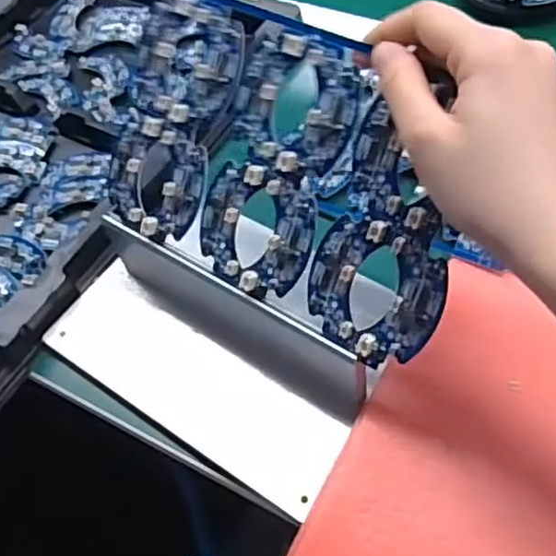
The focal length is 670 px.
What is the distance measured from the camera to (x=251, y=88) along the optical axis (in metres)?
0.332

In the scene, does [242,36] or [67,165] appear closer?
[242,36]

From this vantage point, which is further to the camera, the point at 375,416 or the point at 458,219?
the point at 375,416

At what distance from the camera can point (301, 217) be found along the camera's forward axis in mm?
328

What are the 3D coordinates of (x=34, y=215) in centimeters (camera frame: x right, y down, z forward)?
(-17.0, -4.4, 47.6)

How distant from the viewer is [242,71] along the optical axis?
1.096 feet

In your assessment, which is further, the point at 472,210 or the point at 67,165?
the point at 67,165

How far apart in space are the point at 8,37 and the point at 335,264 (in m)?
0.442

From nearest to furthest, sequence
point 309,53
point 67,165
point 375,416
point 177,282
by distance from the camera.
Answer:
point 309,53, point 375,416, point 177,282, point 67,165

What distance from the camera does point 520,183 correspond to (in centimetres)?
24.1

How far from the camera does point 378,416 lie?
35.2cm

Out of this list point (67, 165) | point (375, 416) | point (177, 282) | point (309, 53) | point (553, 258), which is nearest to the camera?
point (553, 258)

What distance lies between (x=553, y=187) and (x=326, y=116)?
11.4 cm

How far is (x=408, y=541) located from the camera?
1.045ft

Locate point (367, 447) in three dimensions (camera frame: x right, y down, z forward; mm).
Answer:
(46, 85, 341)

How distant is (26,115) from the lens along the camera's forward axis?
0.541 metres

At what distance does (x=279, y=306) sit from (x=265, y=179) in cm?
6.5

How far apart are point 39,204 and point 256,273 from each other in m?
0.215

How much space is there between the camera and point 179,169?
1.191 ft

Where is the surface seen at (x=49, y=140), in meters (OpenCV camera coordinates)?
(-0.176, -0.107, 0.524)

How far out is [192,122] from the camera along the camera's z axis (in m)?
0.354

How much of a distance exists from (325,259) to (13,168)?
0.298 m

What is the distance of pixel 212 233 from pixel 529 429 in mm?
195
